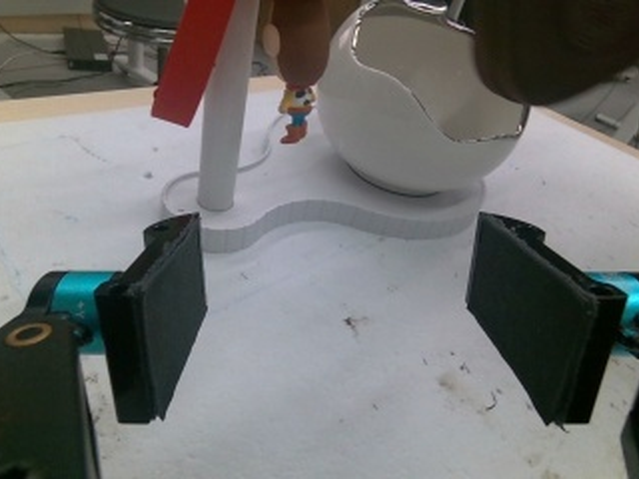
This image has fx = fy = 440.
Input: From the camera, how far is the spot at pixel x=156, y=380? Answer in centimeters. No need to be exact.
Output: 8
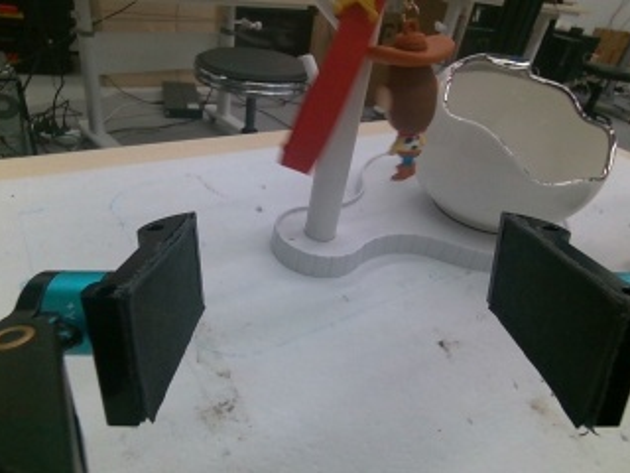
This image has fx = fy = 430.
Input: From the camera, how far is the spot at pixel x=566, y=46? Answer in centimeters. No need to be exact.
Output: 296
